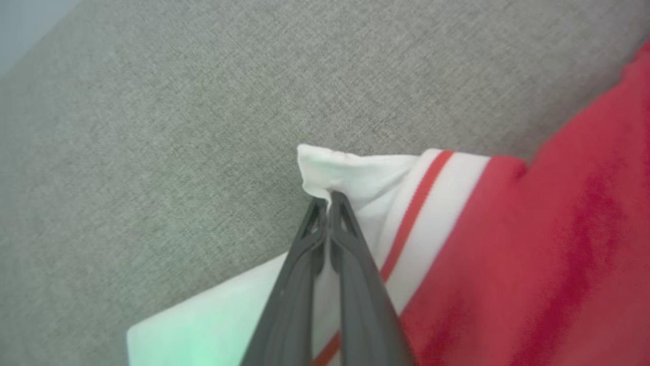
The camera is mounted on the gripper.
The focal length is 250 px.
[INFO] farther from lens, pixel x=72, y=32 or pixel x=512, y=87: pixel x=72, y=32
[INFO] sensor-to-pixel x=124, y=45 distance: 12.4 centimetres
[INFO] depth of pixel x=265, y=213: 10.3 centimetres
[INFO] pixel x=104, y=75 distance to camera: 12.3 centimetres
[INFO] real distance pixel x=265, y=213 to pixel x=512, y=87: 11.4 centimetres
